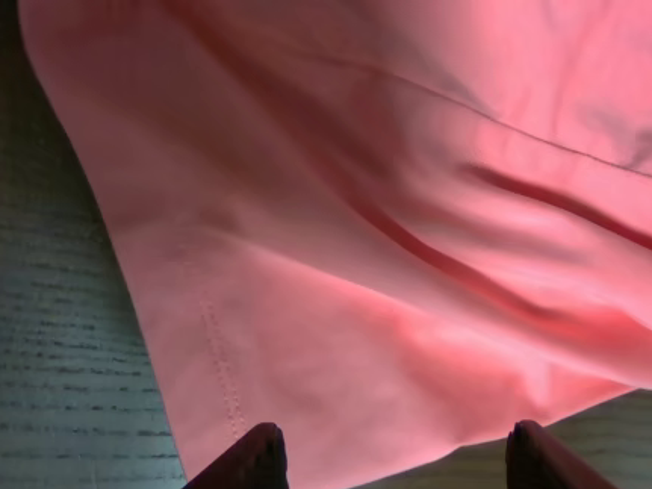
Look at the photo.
Relative to my gripper, is the pink cloth located at (481, 211) on the left or the right?
Answer:
Right
Is the pink cloth located at (481, 211) beyond where the jaws end up after a 2 inches advance along their pointing direction?
Answer:
Yes
Up or down relative to the camera picture to get the arm pointing at the pink cloth located at (481, 211)?
Answer:
Up
